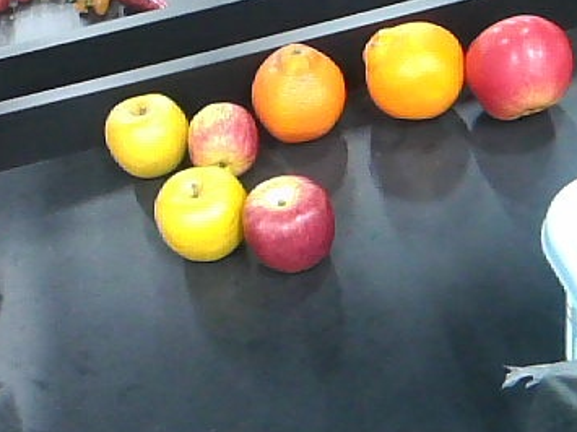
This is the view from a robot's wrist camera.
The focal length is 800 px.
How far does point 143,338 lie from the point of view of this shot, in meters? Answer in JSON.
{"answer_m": 0.65}
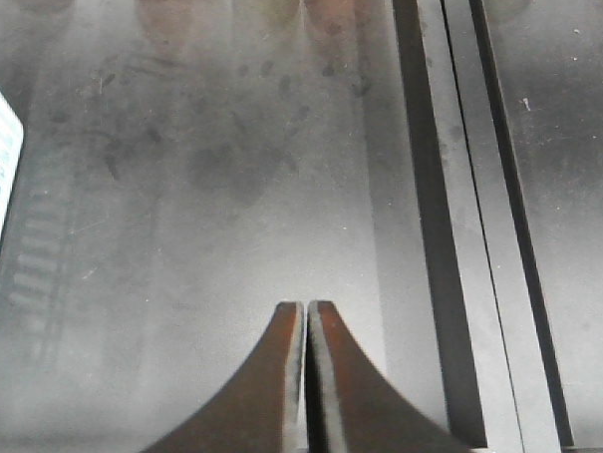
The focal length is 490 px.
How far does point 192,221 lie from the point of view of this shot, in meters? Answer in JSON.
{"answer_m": 0.46}
